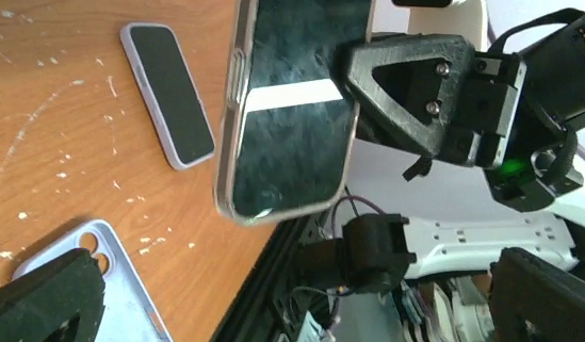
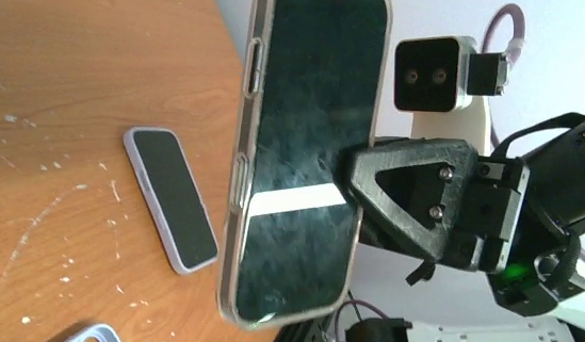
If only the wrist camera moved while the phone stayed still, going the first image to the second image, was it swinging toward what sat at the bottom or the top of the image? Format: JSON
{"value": "the top"}
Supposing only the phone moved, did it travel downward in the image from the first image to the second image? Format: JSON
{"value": "yes"}
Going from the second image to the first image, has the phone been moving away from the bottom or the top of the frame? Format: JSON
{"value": "the bottom"}
